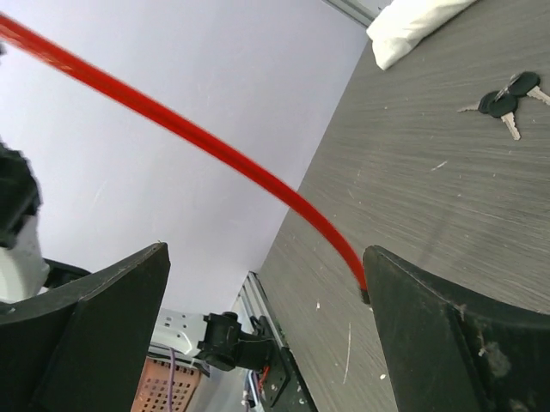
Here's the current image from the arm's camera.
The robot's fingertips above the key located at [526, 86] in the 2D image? No.
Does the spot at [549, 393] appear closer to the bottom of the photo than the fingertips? Yes.
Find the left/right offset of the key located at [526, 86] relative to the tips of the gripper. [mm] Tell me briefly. Looks like 274 mm to the right.
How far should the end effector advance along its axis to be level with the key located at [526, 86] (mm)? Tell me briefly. About 247 mm.
